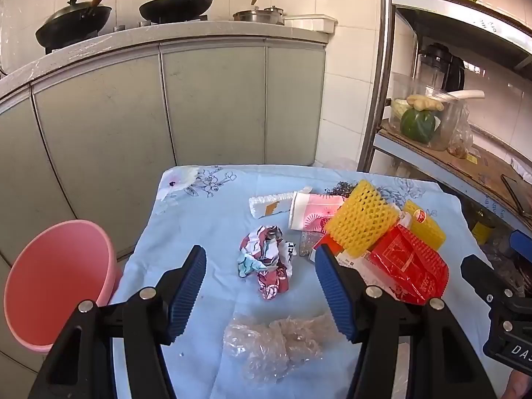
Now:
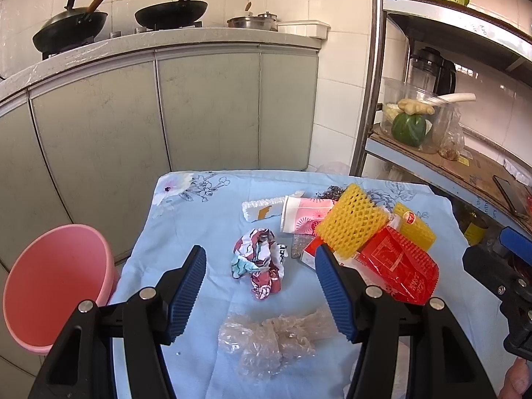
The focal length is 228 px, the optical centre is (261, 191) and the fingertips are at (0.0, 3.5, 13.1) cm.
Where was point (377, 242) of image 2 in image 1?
[388, 240]
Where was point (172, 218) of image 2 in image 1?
[175, 215]
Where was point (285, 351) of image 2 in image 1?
[293, 354]
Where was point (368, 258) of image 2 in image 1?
[379, 257]
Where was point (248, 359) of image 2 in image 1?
[254, 363]
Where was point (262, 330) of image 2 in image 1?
[269, 332]
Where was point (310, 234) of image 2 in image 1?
[319, 232]
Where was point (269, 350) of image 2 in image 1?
[275, 353]
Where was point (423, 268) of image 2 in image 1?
[433, 268]
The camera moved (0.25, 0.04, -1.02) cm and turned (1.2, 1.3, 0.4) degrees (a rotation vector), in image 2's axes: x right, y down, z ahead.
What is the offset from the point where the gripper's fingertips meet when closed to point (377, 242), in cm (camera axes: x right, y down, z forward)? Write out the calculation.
In image 1: (388, 240)
Lens distortion: too large to triangulate
Depth ≈ 21.1 cm
Right of the camera ≈ 12.0 cm
Down from the camera ≈ 5.2 cm
From the fingertips = (right, down, depth) - fingertips = (12.0, 5.2, 21.1) - (0.0, 3.5, 13.1) = (12.0, 1.7, 8.0) cm
Between the fingers? no
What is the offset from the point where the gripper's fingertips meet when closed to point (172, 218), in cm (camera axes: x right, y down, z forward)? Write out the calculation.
In image 1: (175, 215)
Lens distortion: small
Without the rotation = (175, 215) rotated by (-1.2, -1.3, -0.4) degrees = (169, 221)
Shift in x = 169 - 172 = -3 px, too small to triangulate
Depth ≈ 31.6 cm
Right of the camera ≈ -13.2 cm
Down from the camera ≈ 3.9 cm
From the fingertips = (right, down, depth) - fingertips = (-13.2, 3.9, 31.6) - (0.0, 3.5, 13.1) = (-13.2, 0.4, 18.5) cm
Between the fingers? no
